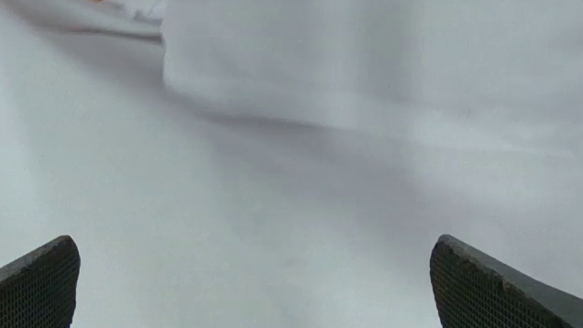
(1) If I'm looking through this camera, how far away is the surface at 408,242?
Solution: 0.248 metres.
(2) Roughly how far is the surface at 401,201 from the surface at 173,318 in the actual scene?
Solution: That's roughly 0.111 metres.
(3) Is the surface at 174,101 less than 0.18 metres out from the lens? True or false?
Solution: False.
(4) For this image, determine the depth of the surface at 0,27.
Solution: Somewhere near 0.240 metres.
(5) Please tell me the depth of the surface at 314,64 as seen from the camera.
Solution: I'd estimate 0.238 metres.
